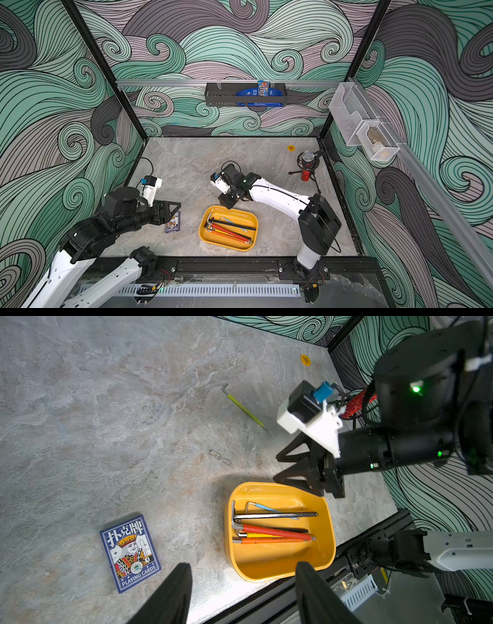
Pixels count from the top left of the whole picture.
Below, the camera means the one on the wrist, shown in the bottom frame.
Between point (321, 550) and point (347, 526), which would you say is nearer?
point (321, 550)

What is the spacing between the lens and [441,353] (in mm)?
144

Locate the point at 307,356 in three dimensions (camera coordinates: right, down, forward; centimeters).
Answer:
(26.1, -44.1, 69.4)

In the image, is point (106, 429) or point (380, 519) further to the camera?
point (380, 519)

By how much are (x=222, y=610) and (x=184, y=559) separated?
4.45 inches

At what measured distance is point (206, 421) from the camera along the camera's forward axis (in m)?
0.411

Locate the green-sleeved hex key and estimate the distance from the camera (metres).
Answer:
[245, 410], 0.467 metres

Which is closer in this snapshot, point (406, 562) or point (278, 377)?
point (406, 562)

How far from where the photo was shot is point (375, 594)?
1.528 ft

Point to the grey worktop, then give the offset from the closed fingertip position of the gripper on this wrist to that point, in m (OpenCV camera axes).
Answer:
(107, 422), offset (-0.257, -0.139, 0.229)

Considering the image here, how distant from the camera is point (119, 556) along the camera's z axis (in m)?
0.258

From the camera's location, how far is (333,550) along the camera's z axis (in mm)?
372

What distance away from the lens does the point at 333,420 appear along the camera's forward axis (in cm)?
23.0

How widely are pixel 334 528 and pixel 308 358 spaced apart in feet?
2.013

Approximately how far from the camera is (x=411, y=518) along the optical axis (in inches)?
25.49

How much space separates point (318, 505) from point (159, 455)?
37.0 centimetres

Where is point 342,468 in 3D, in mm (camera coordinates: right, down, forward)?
(139, -6, 244)

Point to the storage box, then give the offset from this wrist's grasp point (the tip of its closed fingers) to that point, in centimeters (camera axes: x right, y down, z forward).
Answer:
(279, 564), offset (7.5, 12.7, 26.3)

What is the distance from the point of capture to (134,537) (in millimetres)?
273

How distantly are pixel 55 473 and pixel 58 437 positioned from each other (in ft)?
0.195
